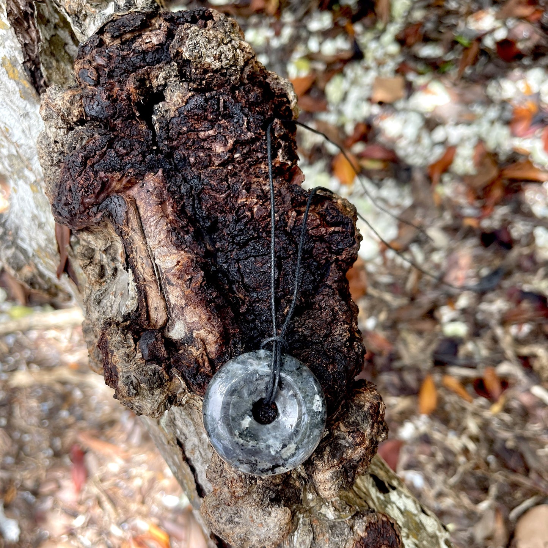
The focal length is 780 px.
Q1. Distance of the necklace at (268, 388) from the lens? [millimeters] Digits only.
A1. 254

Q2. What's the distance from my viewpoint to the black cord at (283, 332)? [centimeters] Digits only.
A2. 26.0

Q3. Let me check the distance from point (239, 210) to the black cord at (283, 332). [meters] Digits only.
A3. 0.046

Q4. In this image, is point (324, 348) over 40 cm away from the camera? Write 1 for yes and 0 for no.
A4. 0

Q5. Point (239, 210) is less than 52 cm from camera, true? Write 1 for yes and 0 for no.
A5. 1

